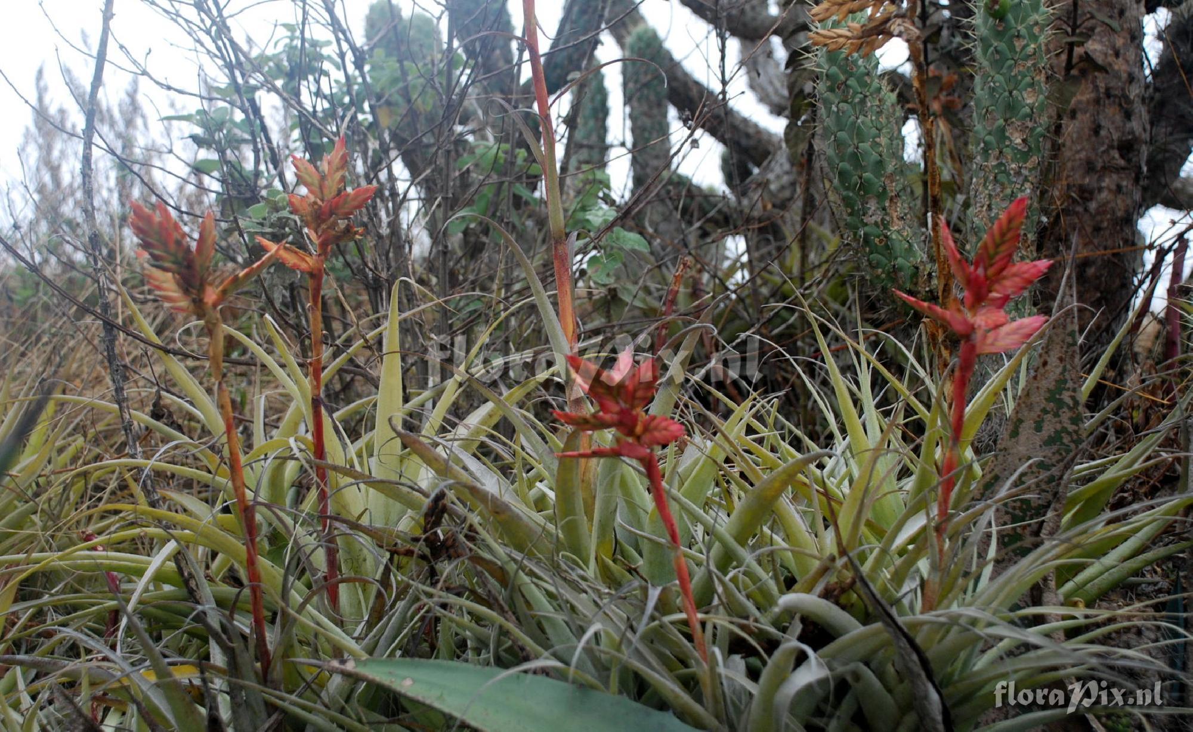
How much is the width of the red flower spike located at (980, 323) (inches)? To grasp the red flower spike located at (980, 323), the gripper must open about 3.4 in.
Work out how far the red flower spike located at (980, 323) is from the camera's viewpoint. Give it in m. The range from the camera to the red flower spike located at (980, 323) is 0.623 m.
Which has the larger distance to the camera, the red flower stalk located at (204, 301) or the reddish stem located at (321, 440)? Between the red flower stalk located at (204, 301) and the reddish stem located at (321, 440), the object deeper in the scene is the reddish stem.
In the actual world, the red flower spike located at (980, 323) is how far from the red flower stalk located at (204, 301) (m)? In the real scene, the red flower spike located at (980, 323) and the red flower stalk located at (204, 301) are separated by 0.476 m, point to point.
